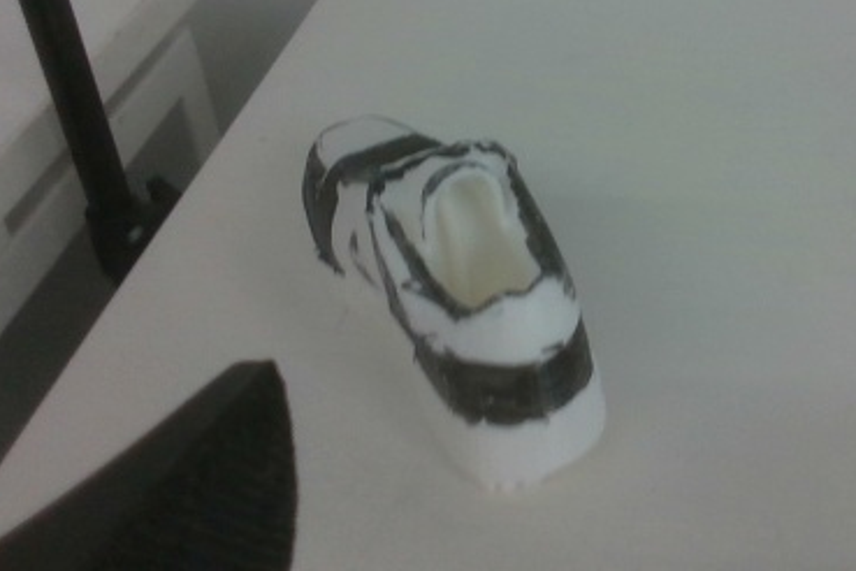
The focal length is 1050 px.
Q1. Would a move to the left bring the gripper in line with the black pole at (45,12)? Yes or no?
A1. yes

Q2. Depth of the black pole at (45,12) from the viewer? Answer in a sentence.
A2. The depth of the black pole at (45,12) is 42.9 centimeters.

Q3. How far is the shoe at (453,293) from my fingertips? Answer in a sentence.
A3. Measured at the fingertips, my distance to the shoe at (453,293) is 17.3 centimeters.

